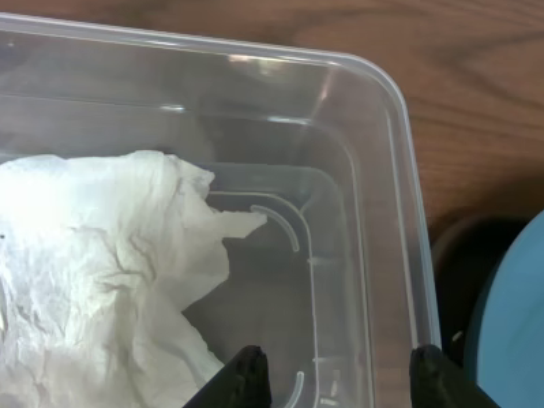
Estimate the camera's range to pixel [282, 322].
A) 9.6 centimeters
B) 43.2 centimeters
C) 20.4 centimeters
C
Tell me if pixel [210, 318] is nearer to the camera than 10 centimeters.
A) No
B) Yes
A
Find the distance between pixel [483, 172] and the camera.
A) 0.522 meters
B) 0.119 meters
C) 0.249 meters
C
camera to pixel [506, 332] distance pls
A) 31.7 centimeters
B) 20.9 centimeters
B
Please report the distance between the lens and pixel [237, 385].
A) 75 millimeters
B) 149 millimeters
A
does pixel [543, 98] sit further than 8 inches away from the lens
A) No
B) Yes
B
